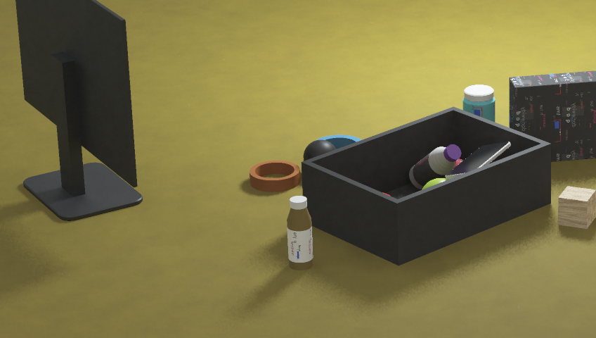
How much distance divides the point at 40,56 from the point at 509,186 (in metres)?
0.944

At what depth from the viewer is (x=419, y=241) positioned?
420.6cm

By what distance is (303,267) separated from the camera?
418.5 centimetres

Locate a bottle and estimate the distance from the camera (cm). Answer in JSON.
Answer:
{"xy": [299, 234], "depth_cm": 416.0}

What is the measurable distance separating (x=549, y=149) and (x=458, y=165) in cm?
16.8

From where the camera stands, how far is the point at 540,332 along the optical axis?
3.936 meters

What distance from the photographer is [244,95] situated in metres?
4.974

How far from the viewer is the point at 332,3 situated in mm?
5488

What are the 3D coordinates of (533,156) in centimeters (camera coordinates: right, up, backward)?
(42.9, 2.2, -433.9)

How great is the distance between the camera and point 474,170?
4.260 metres

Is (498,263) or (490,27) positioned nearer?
(498,263)

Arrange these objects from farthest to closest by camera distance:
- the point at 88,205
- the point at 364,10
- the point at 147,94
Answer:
the point at 364,10
the point at 147,94
the point at 88,205

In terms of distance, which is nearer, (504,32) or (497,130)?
(497,130)

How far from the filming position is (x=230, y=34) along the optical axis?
5322 millimetres

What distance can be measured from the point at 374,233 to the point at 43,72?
776 mm

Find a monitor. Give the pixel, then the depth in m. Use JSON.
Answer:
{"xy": [80, 103], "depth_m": 4.428}

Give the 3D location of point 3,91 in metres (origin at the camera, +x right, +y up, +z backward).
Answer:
(-0.625, 0.163, -5.047)

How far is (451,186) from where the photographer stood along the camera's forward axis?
4220mm

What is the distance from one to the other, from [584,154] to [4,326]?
4.015 feet
